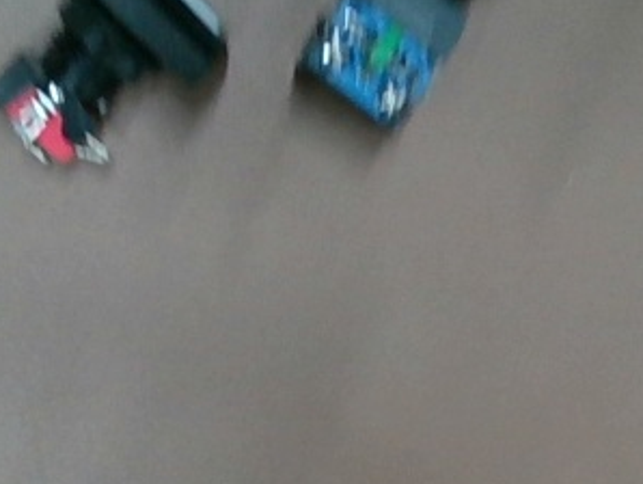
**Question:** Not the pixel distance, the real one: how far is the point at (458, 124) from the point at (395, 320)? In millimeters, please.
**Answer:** Around 69 mm.

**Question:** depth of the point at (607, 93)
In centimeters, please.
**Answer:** It's about 29 cm away.

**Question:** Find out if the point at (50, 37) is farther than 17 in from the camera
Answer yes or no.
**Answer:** no

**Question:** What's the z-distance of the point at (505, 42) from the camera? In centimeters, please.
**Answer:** Depth: 28 cm.

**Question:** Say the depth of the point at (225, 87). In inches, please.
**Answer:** About 10 in.

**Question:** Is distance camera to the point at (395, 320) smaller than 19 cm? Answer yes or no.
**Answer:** no

